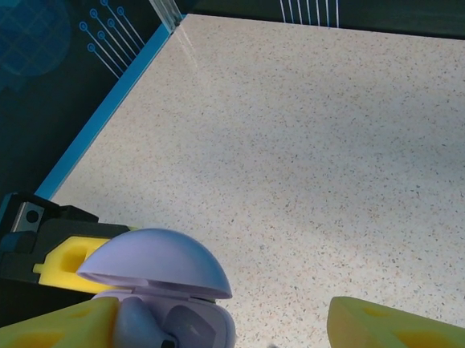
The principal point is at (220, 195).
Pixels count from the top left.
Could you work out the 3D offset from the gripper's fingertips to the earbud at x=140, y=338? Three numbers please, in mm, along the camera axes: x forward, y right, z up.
(-5, -24, -6)
